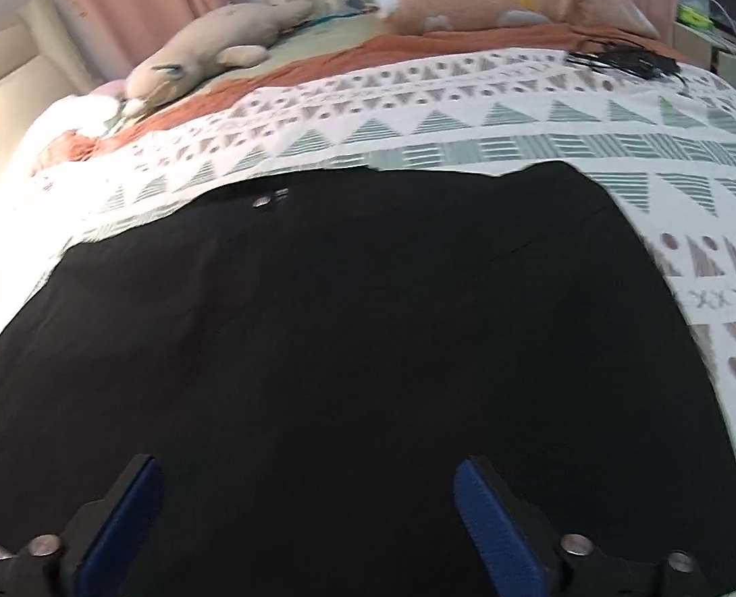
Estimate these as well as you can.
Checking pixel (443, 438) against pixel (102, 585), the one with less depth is pixel (102, 585).
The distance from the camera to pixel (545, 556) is 67 millimetres.
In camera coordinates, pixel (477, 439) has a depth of 189 millimetres.
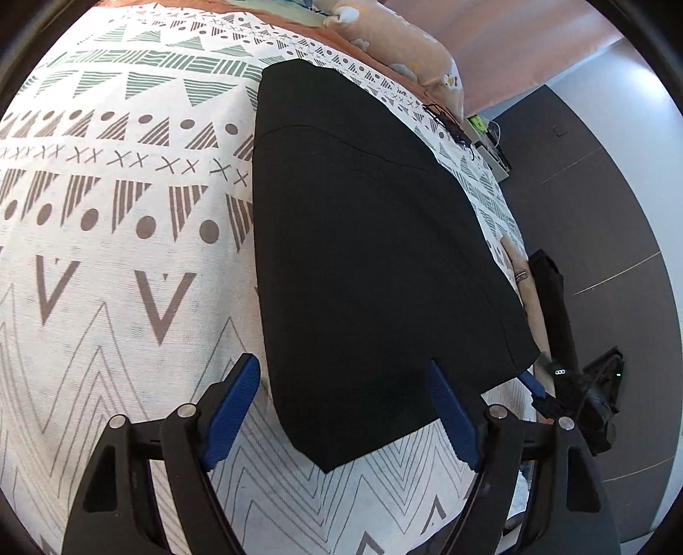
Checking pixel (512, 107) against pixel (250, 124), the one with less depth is pixel (250, 124).
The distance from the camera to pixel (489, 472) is 45 millimetres.
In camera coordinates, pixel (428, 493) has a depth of 162 millimetres.
